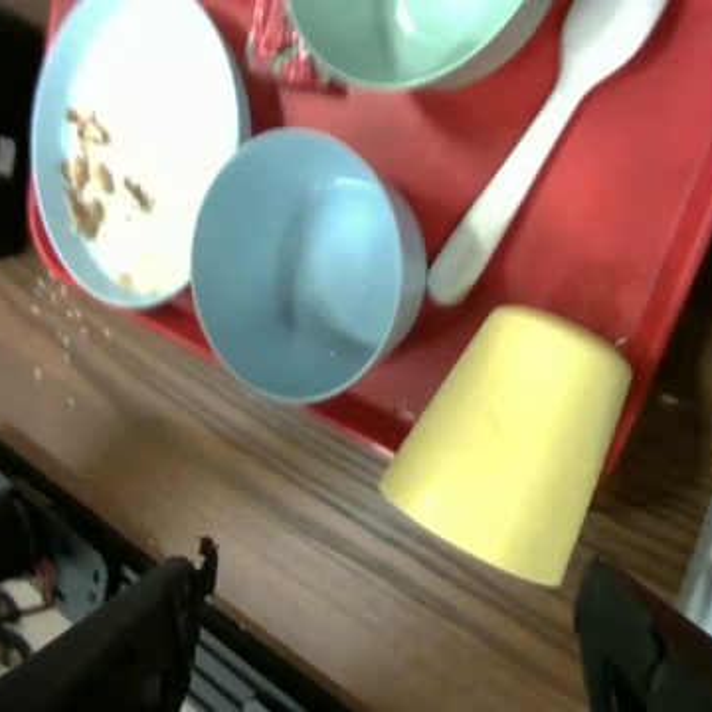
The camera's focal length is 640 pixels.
[request] How far must the end effector move forward until its tips are level with the white spoon? (in metres)
[reply] 0.193
[request] Say the move that gets the fingers lined up with the white spoon. (in metres)
[reply] right: 0.080 / up: 0.082
[request] sideways and vertical correction to aim the gripper at the red tray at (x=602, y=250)? (in metres)
[reply] right: 0.085 / up: 0.002
[request] how far do I still have to push forward to be even with the red tray
(in metres)
[reply] 0.180
